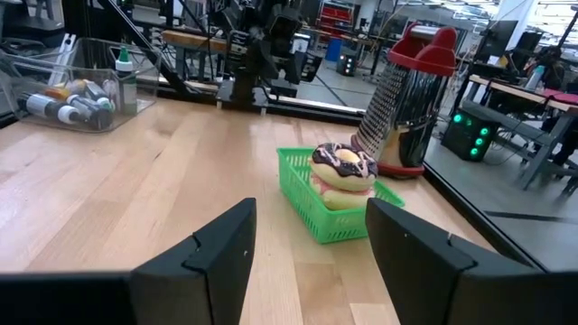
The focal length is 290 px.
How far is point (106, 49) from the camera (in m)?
0.619
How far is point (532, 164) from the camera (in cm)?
281.2
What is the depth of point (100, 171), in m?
0.382
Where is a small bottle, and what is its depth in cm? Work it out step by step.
Pixel: (41, 105)
Edges: (18, 97), (83, 119)
Size in the image = √((83 − 18)² + (119 − 97)²) = 69 px
True size ≈ 10.1 cm
Depth = focal length × true size / size in the image = 290 × 10.1 / 69 = 42.4 cm
